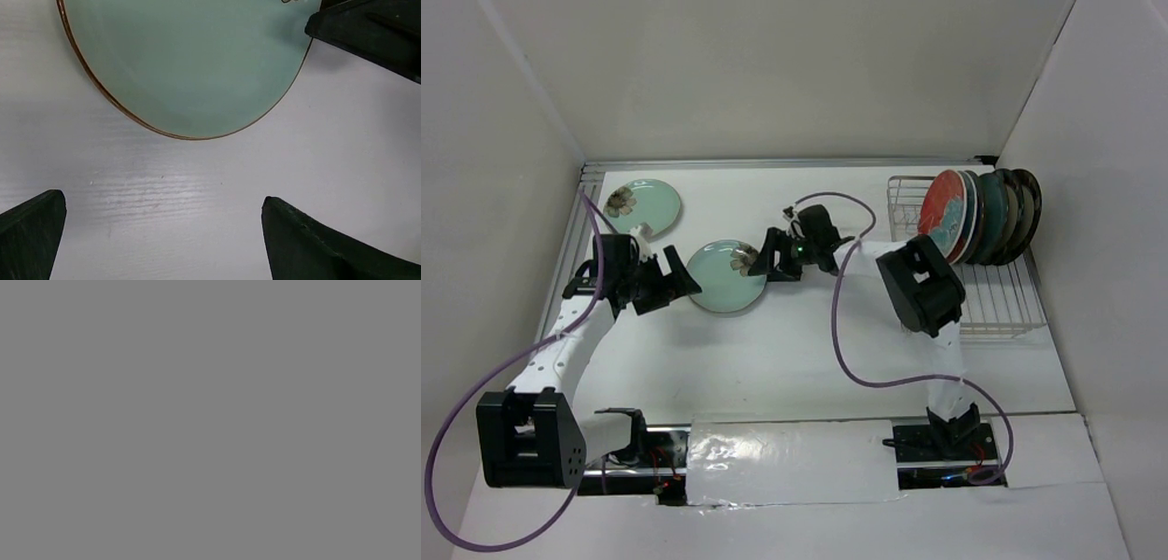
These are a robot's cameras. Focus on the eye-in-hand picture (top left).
[request] In image terms, is the plate near column 185, row 36 left of the end effector? (Y/N)
[reply] N
[request] How far ahead of your fingertips is the plate near column 185, row 36, counting only the way the gripper faces (mm)? Number only.
[reply] 142
